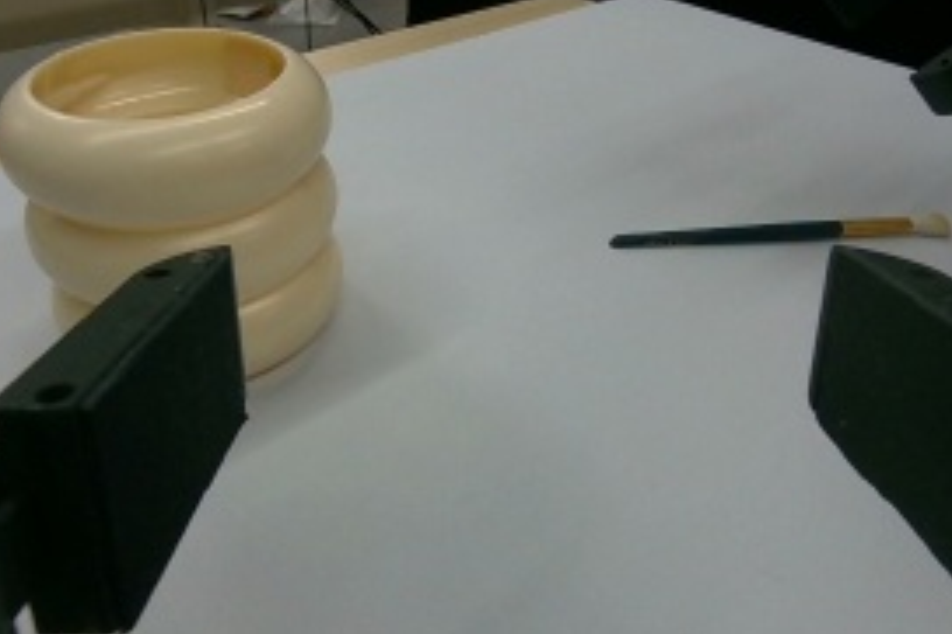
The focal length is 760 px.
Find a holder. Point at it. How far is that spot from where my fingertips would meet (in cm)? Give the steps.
Where the fingertips would meet: at (534, 285), depth ≈ 11.4 cm
Holder: at (162, 190), depth ≈ 21.4 cm
Forward = object depth - fingertip depth = 21.4 - 11.4 = 10.0 cm
Right of the fingertips ≈ -9.6 cm
Down from the fingertips ≈ -2.0 cm
Distance = √(forward² + right² + down²) = √(10.0² + (-9.6)² + (-2.0)²) = 14.0 cm
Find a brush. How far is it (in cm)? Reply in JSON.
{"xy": [778, 232], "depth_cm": 35.6}
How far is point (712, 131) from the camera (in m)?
0.46
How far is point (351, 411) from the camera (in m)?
0.26
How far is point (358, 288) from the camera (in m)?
0.31
